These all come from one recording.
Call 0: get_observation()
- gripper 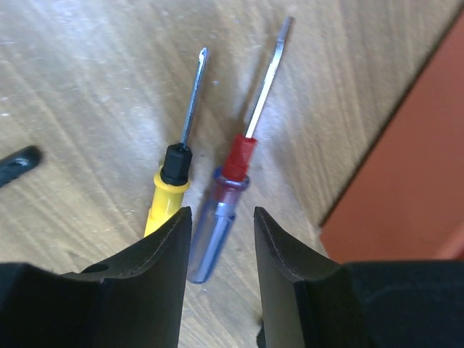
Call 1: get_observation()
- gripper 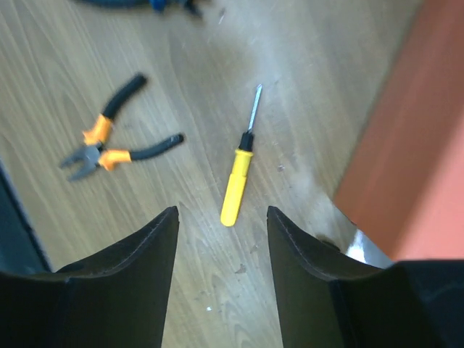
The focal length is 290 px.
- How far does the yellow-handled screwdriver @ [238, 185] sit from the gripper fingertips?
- 5.5 inches
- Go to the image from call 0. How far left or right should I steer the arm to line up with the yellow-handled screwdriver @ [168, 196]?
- 1.1 inches to the left
